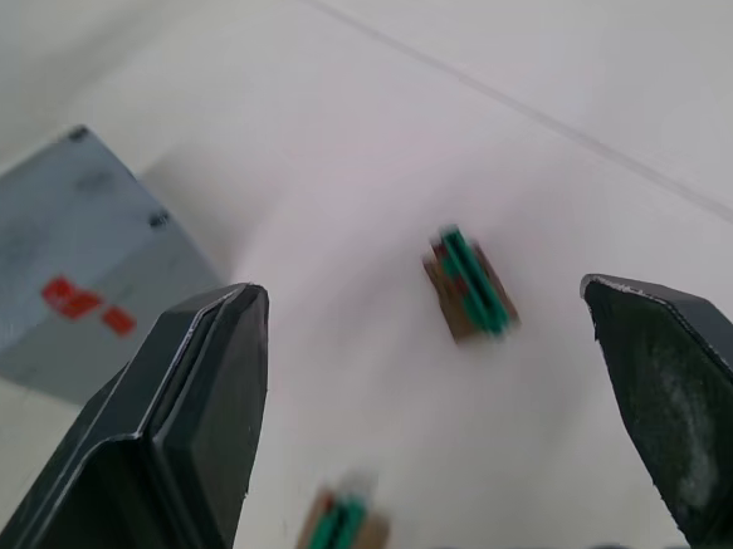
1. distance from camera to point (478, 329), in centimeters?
19.2 cm
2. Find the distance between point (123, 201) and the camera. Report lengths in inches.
7.0 in
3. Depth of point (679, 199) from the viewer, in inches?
8.6 in
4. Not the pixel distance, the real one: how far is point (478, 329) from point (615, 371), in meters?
0.103 m
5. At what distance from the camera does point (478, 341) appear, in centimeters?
19.4 cm
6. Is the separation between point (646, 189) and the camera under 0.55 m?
Yes
